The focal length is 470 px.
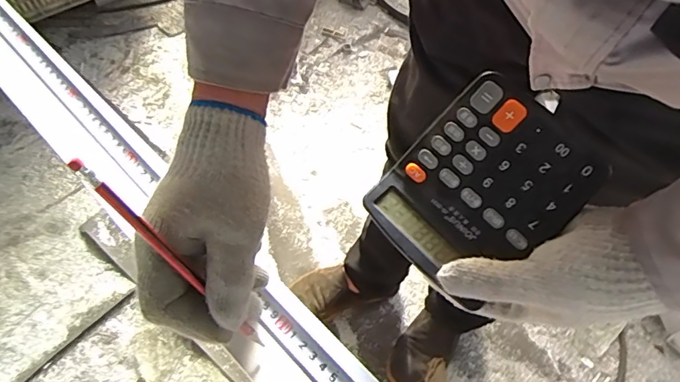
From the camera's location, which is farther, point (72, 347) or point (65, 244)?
point (65, 244)

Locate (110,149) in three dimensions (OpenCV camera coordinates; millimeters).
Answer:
(-201, -36, 416)

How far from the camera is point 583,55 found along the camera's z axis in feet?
1.060

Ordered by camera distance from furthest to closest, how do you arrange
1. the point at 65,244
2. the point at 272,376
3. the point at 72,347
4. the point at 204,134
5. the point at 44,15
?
the point at 44,15 > the point at 65,244 > the point at 72,347 > the point at 272,376 > the point at 204,134

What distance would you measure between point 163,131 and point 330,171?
1.516 ft

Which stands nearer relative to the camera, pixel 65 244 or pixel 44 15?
pixel 65 244

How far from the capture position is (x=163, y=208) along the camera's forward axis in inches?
11.16

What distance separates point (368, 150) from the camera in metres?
1.269

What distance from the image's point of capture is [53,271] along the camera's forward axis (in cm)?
103.0

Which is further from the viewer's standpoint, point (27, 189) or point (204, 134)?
point (27, 189)

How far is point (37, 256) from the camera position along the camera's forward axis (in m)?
1.047

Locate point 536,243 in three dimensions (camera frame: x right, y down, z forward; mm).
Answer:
(140, 37, 337)

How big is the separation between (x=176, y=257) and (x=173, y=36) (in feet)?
4.391

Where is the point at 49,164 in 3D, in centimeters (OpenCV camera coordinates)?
(-74.1, -6.8, 120.9)

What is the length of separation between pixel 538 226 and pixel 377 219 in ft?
0.377

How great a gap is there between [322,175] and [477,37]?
0.731 m

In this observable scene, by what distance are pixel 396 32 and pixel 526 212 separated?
4.137 ft

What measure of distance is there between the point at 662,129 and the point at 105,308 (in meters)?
0.998

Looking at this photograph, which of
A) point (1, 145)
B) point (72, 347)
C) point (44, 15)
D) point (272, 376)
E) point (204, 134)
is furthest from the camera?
point (44, 15)

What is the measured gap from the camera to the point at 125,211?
10.42 inches

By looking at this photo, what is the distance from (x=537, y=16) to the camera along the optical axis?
0.329 metres

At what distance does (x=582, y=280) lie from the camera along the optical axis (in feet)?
0.942

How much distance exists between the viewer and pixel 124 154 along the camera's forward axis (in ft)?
1.354
